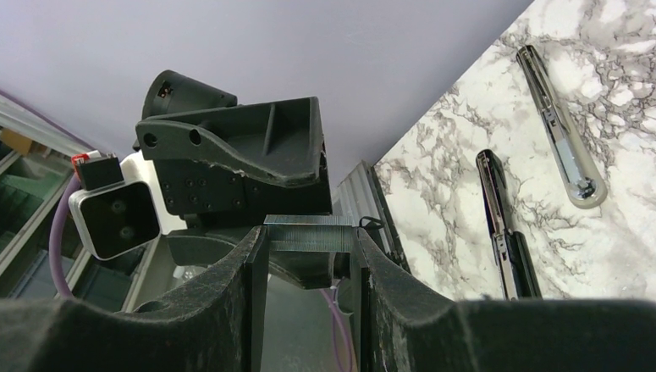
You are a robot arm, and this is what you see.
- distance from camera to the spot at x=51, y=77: 66.1 centimeters.
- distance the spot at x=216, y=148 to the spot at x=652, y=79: 49.8 centimeters.
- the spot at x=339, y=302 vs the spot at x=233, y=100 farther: The spot at x=339, y=302.
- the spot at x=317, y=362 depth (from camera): 66.7 centimeters.
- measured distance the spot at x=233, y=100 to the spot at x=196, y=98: 2.9 centimeters.
